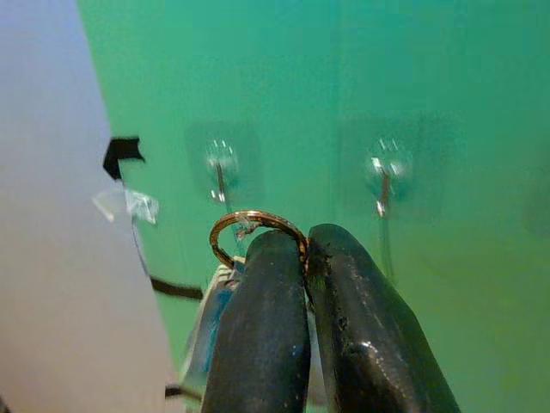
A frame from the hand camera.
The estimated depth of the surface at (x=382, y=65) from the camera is 17.2 centimeters.
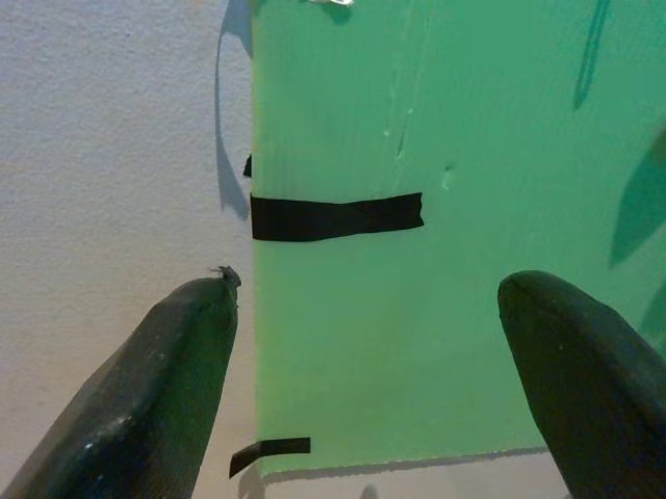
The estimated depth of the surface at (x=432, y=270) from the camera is 19.1 centimeters.
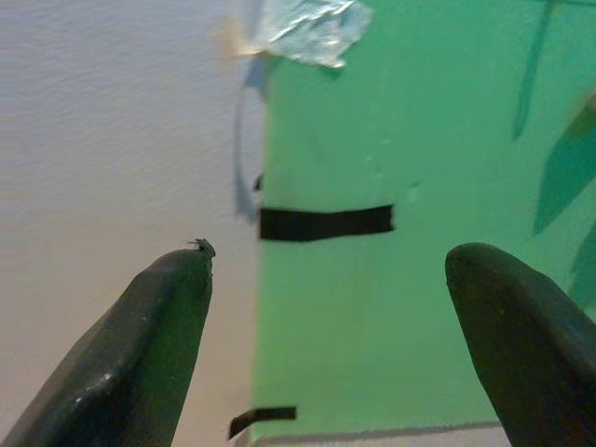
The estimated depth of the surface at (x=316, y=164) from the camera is 17.1 centimeters.
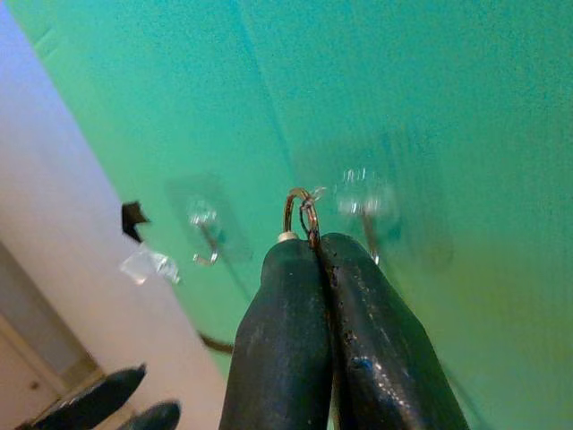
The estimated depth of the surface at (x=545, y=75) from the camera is 9.3 centimeters.
